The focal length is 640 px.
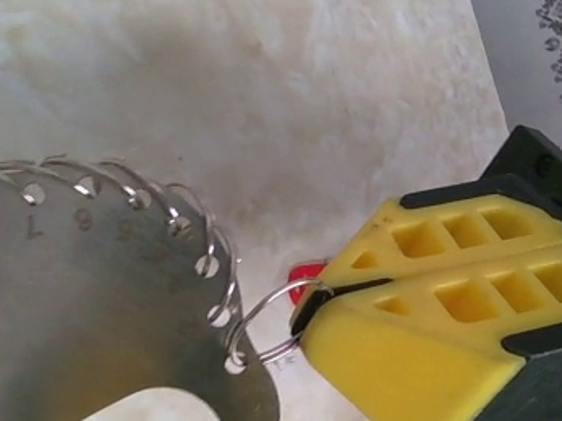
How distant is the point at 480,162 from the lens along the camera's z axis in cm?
54.7

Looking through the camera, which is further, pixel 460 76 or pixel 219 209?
pixel 460 76

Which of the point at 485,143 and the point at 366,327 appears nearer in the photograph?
the point at 366,327

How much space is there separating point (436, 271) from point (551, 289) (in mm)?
28

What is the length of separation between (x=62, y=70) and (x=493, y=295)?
0.554 feet

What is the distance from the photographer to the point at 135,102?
250 millimetres

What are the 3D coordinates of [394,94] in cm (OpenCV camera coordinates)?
(7.8, -7.9, 44.0)

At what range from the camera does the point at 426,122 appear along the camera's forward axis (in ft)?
1.556

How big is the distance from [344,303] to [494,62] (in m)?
0.660

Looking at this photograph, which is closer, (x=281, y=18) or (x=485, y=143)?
(x=281, y=18)

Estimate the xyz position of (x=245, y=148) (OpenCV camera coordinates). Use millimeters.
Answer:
(-16, -29, 298)

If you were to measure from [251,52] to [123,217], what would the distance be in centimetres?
21.9

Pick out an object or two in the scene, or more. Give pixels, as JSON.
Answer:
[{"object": "keyring", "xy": [268, 324]}, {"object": "key", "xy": [300, 269]}]

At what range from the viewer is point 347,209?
357mm

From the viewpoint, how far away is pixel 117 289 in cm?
11.5

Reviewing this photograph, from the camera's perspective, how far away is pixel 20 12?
21.8 cm

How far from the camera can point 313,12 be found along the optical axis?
0.378 meters

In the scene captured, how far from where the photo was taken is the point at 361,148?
38.7 centimetres
